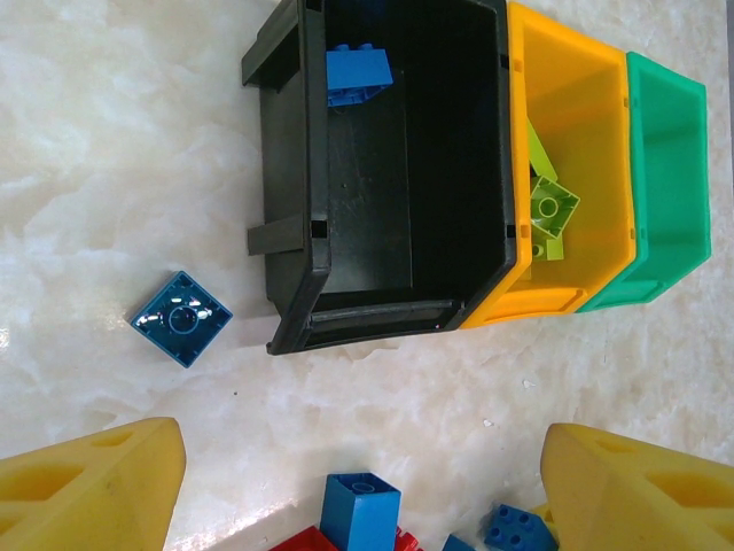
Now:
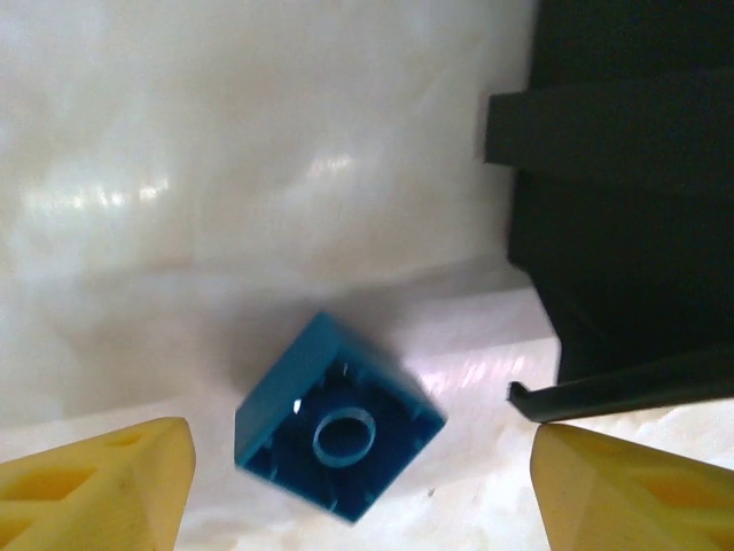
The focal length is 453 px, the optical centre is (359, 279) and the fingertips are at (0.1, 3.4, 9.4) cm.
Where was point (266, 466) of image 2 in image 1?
[144, 329]
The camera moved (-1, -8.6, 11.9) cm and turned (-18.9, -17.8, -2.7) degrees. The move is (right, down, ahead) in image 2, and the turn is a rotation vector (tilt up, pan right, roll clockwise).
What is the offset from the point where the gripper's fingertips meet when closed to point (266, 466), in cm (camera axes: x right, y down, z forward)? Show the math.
In image 1: (144, 329)
Lens distortion: small
With the camera's turn undone = (144, 329) rotated by (18.9, 17.8, 2.7) degrees = (299, 172)
Disparity in y = 172 - 466 = -294 px
Pixels from centre = 172 - 279 = -107 px
Depth = (focal length * move down - pixels from centre * move ahead) / disparity = (453 * (-8.6) - (-107) * 11.9) / (-294) = (-3895.8 - (-1273.3)) / (-294) = -2622.5 / (-294) = 8.9 cm
Right of the camera = (x - centre x) * depth / focal length = (266 - 359) * 8.9 / 453 = -1.8 cm
Down from the camera = (y - centre y) * depth / focal length = (466 - 279) * 8.9 / 453 = 3.7 cm
Offset = (right, down, depth) - fingertips = (-1.8, 3.7, 8.9) - (0.1, 3.4, 9.4) = (-1.9, 0.3, -0.5) cm
If I closed now, would that point be between the fingertips? yes
